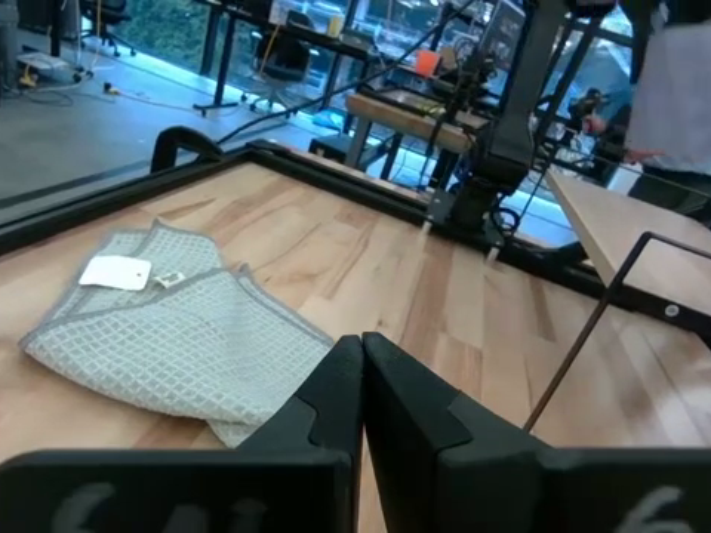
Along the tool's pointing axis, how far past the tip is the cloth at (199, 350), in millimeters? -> 184 mm
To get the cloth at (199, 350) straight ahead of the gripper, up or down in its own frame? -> Down
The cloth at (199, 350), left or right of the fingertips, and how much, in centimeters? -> Left: 8.7 cm
